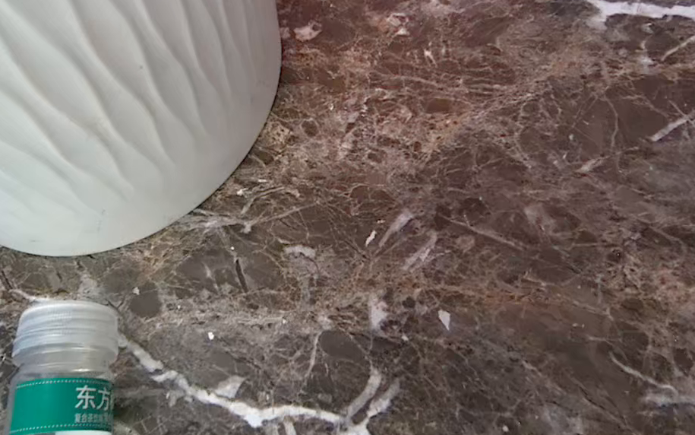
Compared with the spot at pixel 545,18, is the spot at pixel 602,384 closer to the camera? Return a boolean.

True

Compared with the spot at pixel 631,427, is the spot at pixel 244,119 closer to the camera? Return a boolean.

False

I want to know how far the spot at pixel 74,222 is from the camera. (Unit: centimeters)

22.1 centimeters

